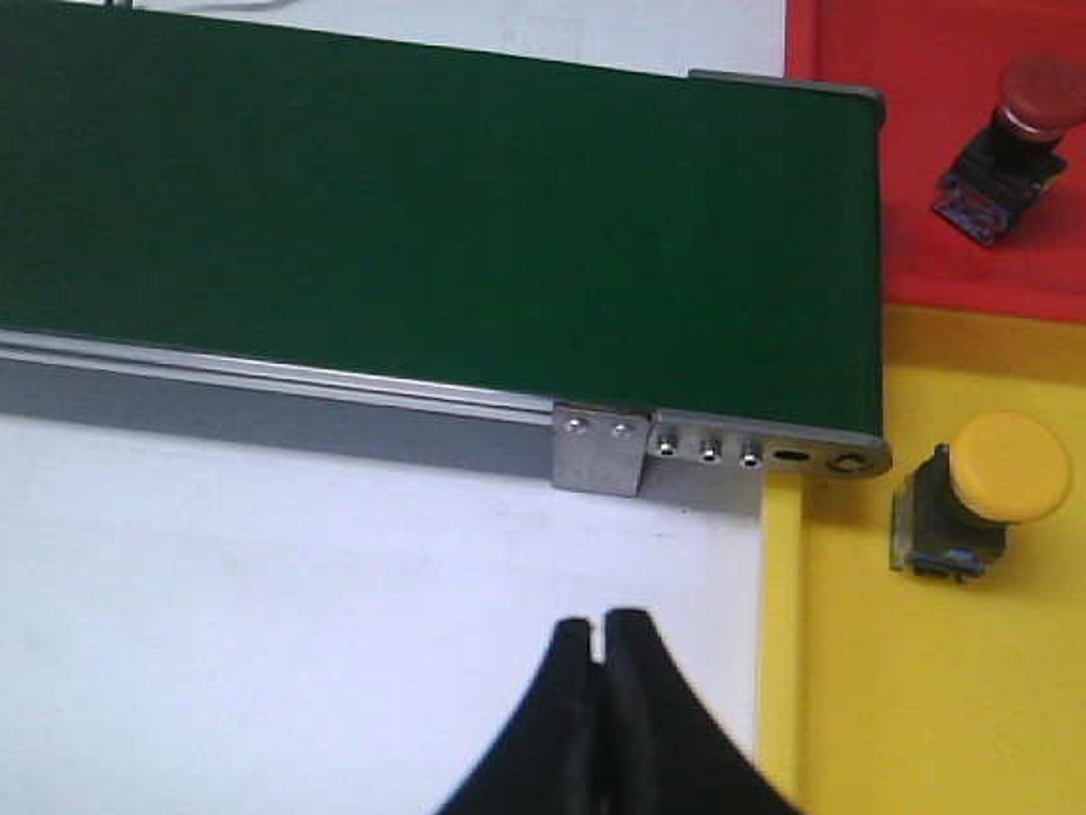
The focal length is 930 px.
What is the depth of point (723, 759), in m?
0.08
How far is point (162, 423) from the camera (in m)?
0.38
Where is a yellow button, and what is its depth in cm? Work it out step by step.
Location: (1011, 469)
Edge pixels: (952, 467), (1069, 467)
Size in the image = 1069 − 952 = 117 px
Real size ≈ 3.7 cm
Distance from the camera = focal length × real size / size in the image = 930 × 3.7 / 117 = 29.4 cm
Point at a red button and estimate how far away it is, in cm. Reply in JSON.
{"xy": [1049, 90], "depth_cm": 36.6}
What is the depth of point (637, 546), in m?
0.36
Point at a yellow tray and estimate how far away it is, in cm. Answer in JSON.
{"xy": [994, 734], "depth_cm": 33.2}
